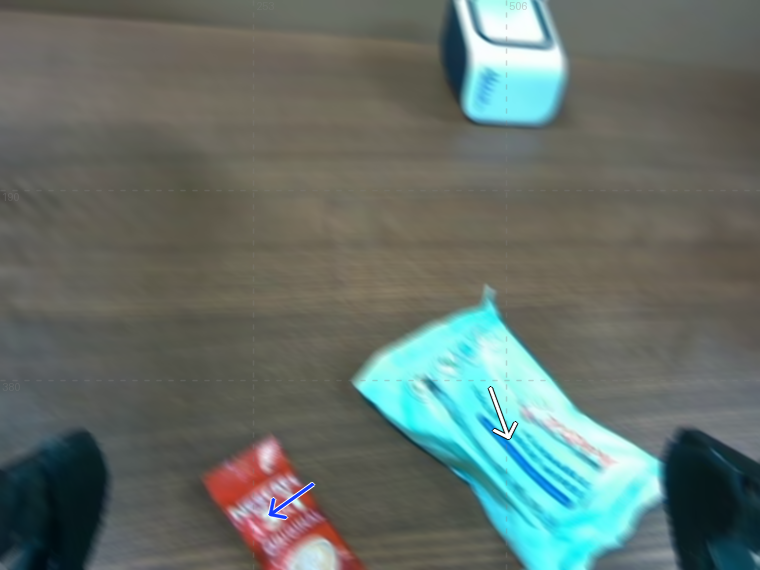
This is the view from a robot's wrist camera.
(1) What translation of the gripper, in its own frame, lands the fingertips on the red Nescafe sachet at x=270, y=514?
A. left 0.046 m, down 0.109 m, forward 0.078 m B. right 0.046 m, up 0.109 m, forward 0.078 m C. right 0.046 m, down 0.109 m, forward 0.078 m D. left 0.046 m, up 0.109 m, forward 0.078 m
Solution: A.
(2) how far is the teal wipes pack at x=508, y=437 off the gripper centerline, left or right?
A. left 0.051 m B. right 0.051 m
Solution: B.
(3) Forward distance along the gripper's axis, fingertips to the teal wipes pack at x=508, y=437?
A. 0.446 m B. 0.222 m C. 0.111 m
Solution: C.
